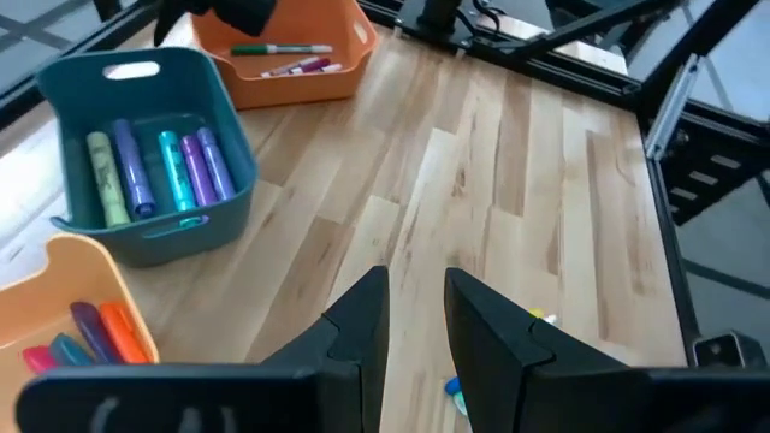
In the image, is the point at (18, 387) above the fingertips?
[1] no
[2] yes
[1]
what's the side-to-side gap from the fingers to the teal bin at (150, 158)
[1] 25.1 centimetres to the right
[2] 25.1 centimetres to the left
[2]
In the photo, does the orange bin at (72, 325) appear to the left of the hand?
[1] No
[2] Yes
[2]
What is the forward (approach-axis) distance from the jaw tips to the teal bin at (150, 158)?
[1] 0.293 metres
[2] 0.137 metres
[1]
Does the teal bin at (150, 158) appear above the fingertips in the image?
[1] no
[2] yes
[2]
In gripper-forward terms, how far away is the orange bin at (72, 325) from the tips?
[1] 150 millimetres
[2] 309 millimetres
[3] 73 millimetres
[1]
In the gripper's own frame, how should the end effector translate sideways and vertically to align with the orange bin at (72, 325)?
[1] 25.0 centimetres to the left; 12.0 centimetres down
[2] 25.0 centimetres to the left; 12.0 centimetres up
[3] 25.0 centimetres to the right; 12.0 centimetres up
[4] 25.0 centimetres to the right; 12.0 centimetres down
[1]
